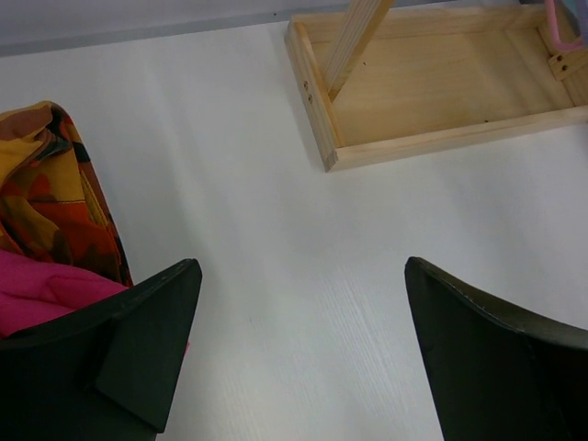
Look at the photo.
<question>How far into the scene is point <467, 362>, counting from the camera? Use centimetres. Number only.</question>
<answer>9.3</answer>
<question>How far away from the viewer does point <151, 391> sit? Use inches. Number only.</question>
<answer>4.1</answer>
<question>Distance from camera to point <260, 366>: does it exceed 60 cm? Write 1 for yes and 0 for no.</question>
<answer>0</answer>
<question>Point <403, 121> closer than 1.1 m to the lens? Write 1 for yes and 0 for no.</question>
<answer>1</answer>
